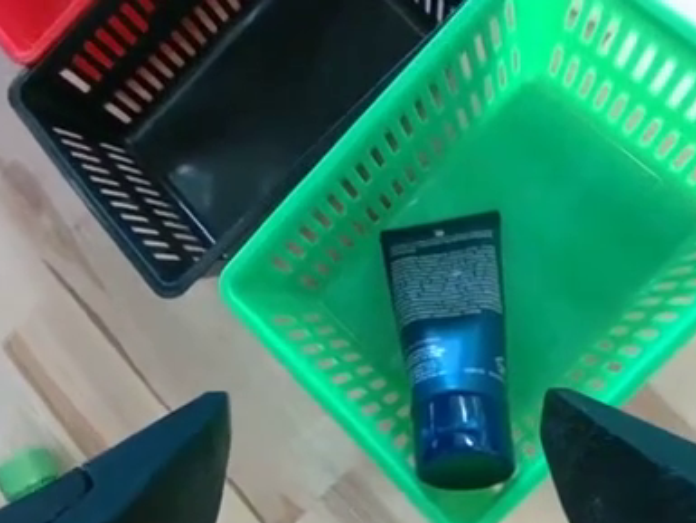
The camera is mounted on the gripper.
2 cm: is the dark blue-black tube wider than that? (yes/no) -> yes
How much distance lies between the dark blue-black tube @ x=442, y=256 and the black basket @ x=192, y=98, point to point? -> 13.7 cm
